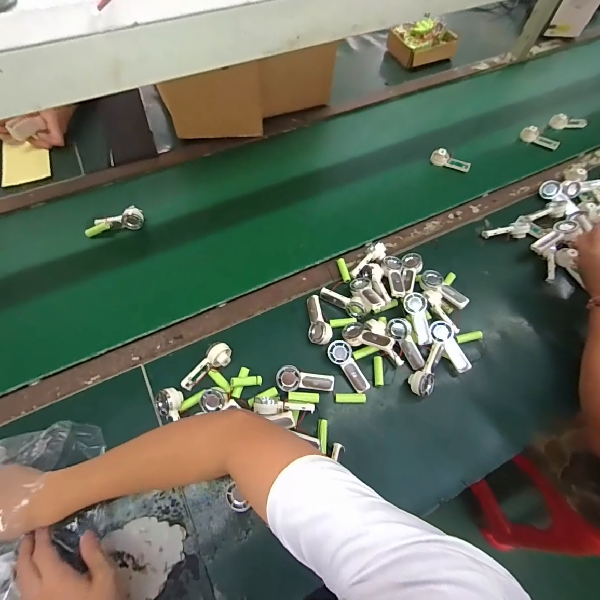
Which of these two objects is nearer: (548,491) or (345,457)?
(345,457)

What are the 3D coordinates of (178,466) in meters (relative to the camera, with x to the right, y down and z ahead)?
(-0.135, 0.185, 0.365)

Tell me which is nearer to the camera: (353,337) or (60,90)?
(60,90)

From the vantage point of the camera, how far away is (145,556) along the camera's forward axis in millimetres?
437

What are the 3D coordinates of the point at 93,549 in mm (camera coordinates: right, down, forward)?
(-247, 298, 393)

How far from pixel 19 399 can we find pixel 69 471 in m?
0.223

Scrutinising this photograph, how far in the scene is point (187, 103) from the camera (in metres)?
0.717

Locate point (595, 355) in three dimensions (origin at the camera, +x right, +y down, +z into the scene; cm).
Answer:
(48.7, 9.2, 54.4)

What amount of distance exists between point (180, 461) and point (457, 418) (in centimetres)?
42.6

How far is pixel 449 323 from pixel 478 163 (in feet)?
1.568

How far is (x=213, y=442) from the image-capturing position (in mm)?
359

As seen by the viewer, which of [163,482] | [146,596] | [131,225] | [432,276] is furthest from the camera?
[131,225]

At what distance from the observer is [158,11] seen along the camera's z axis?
23.5 cm

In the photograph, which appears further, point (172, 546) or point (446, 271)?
point (446, 271)

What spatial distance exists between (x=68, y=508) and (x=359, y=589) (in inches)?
13.72

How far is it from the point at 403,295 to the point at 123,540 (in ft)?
1.825

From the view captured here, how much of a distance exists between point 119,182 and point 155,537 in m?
0.709

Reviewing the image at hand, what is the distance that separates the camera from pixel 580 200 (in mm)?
737

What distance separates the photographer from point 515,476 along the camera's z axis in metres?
0.905

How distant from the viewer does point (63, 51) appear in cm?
22.9

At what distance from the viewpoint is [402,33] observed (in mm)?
954

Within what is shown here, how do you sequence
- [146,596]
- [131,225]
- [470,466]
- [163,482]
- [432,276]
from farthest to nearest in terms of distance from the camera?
[131,225], [432,276], [470,466], [146,596], [163,482]

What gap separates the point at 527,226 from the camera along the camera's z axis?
2.278 feet
